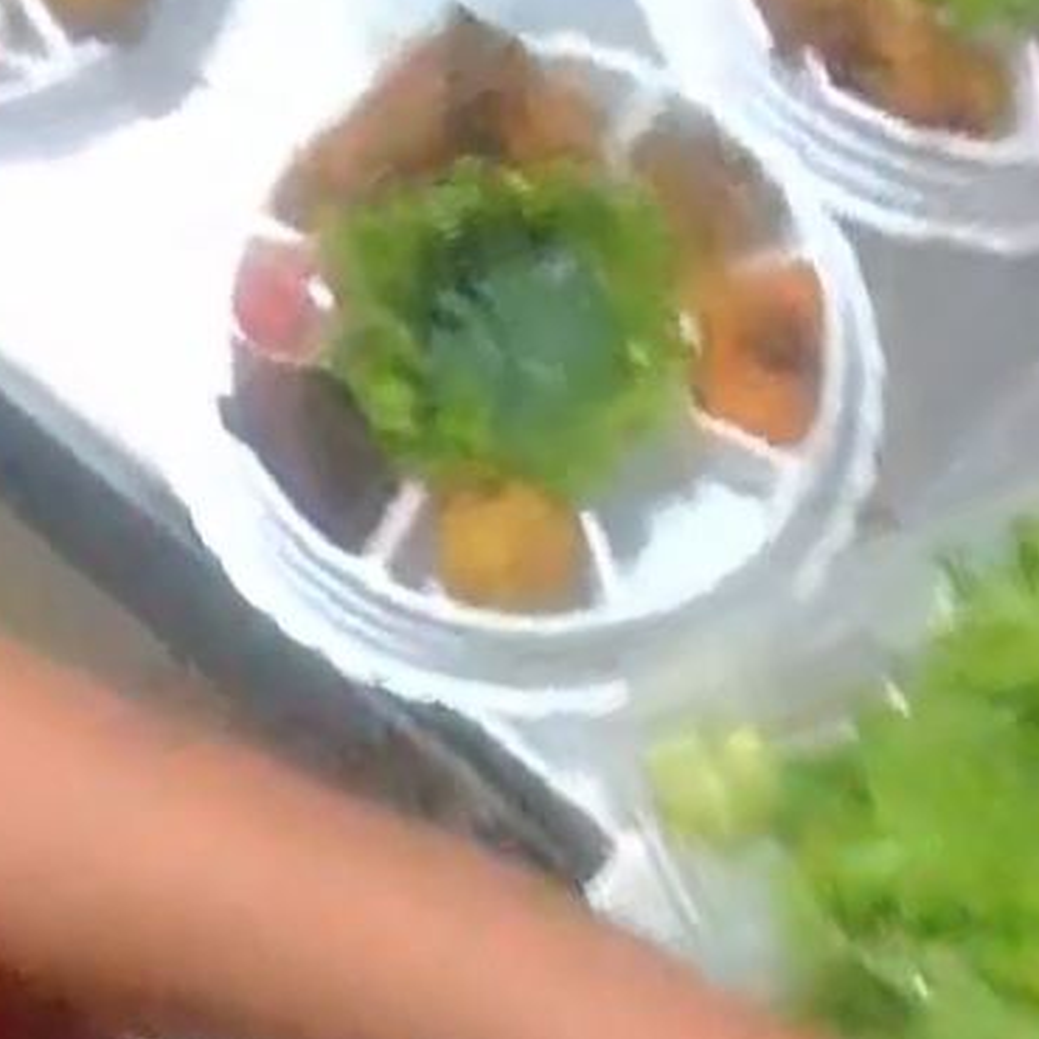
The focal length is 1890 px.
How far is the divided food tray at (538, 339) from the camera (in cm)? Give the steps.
Edge pixels: (534, 37), (534, 717)
True size ≈ 21.4 cm
Size in the image = 717 - 37 = 680 px
Depth = focal length × true size / size in the image = 1890 × 21.4 / 680 = 59.5 cm
